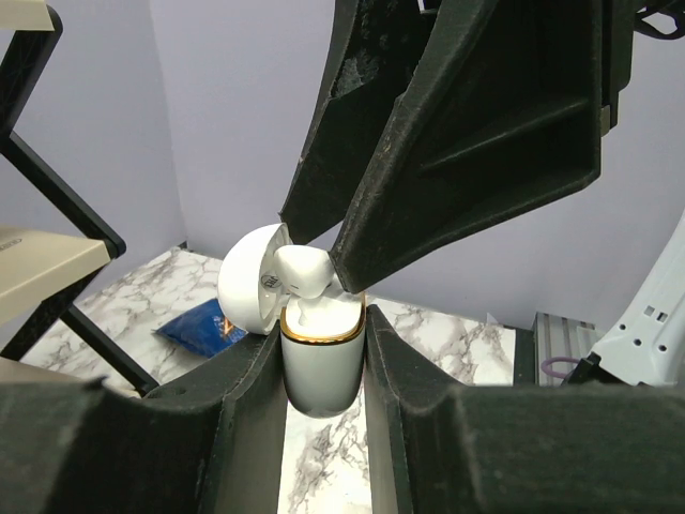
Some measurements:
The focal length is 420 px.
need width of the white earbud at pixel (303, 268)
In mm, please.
16 millimeters.
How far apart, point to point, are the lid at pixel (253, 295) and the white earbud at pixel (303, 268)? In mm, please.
18 millimeters.
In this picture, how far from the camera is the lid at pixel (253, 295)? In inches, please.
4.0 inches.
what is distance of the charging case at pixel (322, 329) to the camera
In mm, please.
103 millimeters.
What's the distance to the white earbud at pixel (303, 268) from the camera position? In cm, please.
11.4 centimeters.
